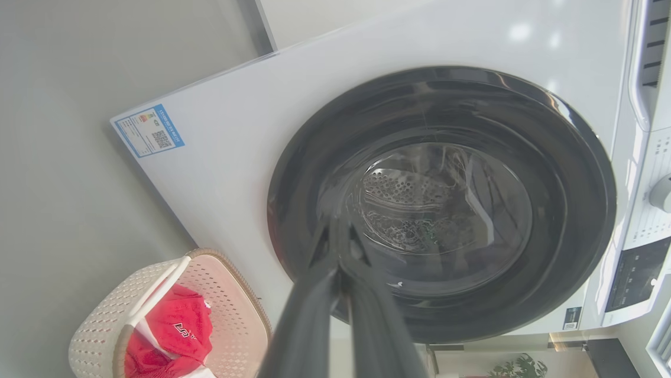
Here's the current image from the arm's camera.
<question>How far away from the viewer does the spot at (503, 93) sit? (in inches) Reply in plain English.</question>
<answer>From the lens, the spot at (503, 93) is about 12.5 inches away.</answer>
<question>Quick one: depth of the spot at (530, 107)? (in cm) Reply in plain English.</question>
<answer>The spot at (530, 107) has a depth from the camera of 31.6 centimetres.</answer>
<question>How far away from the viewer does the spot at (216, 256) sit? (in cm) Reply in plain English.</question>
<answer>In this image, the depth of the spot at (216, 256) is roughly 47.7 centimetres.</answer>
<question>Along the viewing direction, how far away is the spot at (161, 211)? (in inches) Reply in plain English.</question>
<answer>From where the picture was taken, the spot at (161, 211) is about 22.3 inches away.</answer>
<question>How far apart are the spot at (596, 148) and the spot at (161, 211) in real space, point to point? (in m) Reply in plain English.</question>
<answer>Straight-line distance, the spot at (596, 148) to the spot at (161, 211): 0.690 metres.</answer>
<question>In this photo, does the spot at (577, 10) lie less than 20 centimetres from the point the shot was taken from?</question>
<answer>Nope</answer>
